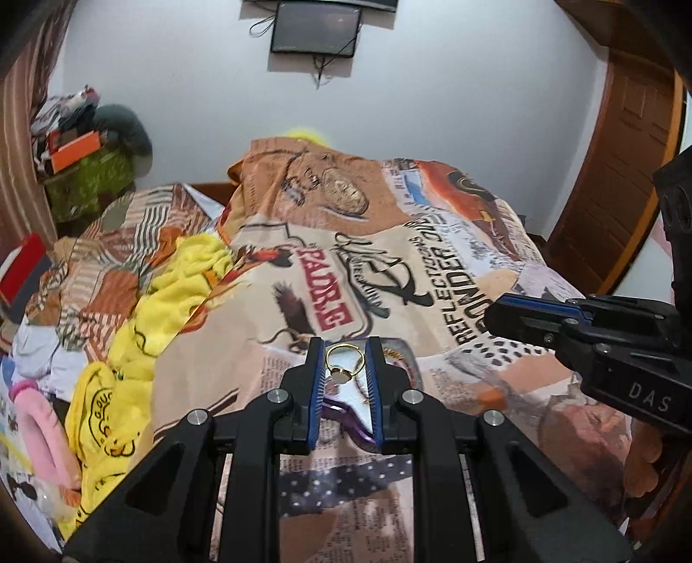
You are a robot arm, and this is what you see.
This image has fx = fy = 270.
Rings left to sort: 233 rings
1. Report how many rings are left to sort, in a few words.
233 rings
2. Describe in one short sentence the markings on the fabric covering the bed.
It is printed with large lettering, pictures and patches of newspaper-like text.
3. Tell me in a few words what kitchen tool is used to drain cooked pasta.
A colander
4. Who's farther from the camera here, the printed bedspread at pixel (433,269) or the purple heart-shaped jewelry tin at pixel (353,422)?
the printed bedspread
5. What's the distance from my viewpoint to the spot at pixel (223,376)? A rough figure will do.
about 0.21 metres
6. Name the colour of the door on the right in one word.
Brown
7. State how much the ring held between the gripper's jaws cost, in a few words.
Can't tell from the photo.
